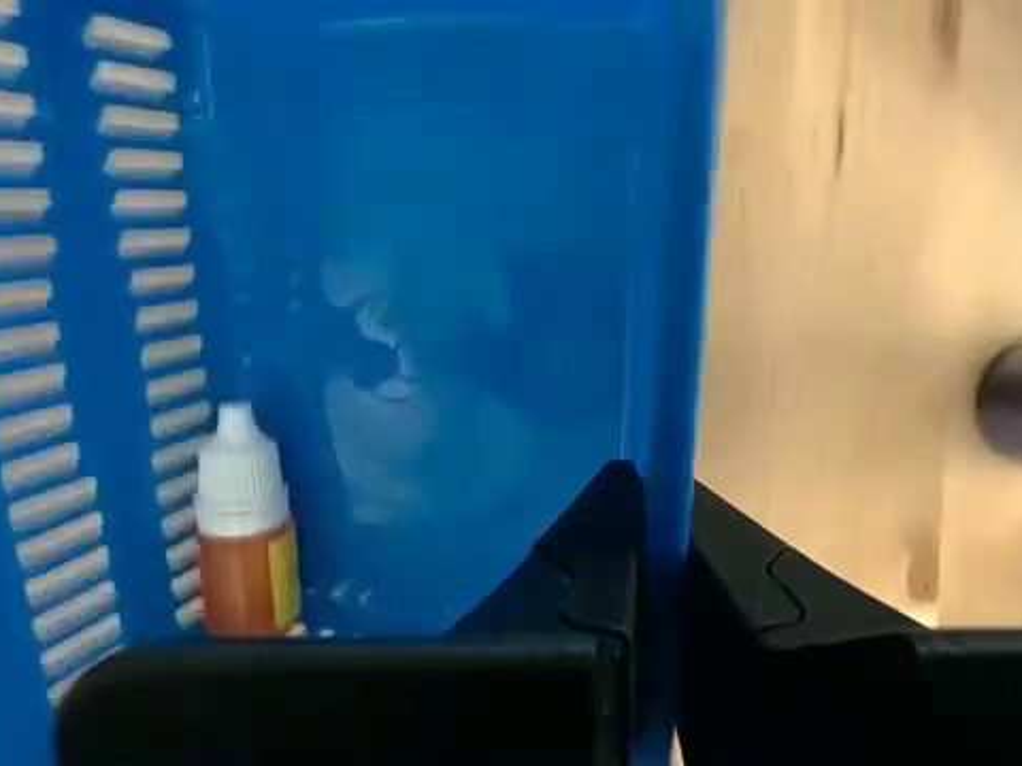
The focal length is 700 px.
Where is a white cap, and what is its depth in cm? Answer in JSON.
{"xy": [243, 498], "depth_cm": 16.0}
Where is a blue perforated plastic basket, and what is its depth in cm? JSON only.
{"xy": [386, 247], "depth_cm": 16.7}
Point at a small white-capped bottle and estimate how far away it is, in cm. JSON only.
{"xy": [248, 545], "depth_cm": 16.0}
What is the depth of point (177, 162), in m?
0.162
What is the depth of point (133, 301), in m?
0.151
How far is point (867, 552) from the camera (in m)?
0.184
